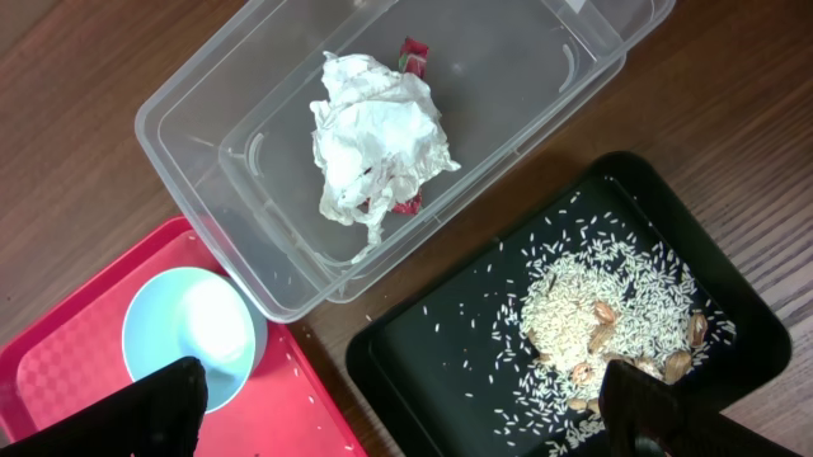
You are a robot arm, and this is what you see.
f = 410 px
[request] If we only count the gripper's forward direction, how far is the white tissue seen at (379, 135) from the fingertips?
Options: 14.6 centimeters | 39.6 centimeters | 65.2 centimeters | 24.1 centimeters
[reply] 24.1 centimeters
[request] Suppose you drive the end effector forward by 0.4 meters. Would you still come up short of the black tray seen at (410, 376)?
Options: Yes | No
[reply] No
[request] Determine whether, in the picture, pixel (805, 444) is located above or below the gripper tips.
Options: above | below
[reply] below
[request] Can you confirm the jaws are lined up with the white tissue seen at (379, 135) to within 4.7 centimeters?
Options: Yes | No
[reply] Yes
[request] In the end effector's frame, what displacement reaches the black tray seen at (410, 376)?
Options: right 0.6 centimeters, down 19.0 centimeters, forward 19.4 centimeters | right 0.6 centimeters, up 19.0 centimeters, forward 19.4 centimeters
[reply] right 0.6 centimeters, down 19.0 centimeters, forward 19.4 centimeters
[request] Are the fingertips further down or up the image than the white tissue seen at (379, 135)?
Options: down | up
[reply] down
